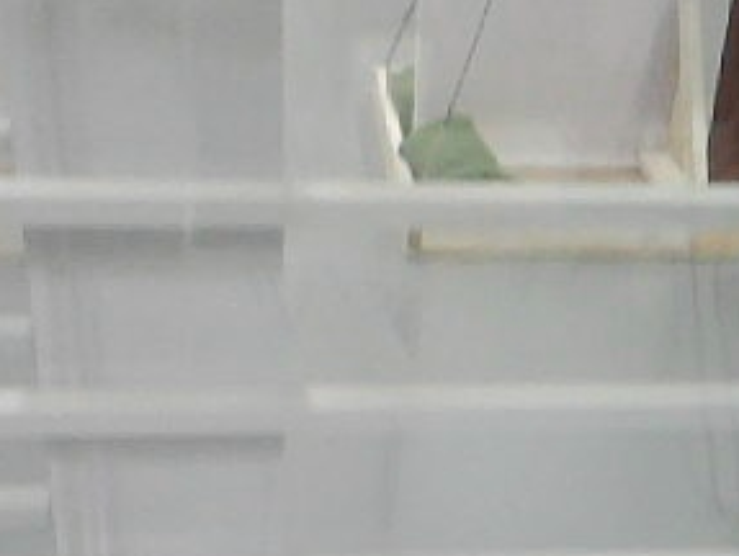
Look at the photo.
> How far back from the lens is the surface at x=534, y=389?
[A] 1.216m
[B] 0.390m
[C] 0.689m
B
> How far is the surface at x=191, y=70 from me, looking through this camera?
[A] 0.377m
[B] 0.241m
A
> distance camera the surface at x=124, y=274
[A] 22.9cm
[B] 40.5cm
B
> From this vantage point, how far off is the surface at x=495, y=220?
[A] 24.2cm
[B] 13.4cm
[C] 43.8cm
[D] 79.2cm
C
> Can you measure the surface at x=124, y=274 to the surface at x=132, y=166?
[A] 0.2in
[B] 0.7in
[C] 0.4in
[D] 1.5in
D
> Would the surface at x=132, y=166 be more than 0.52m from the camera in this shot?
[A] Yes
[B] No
B
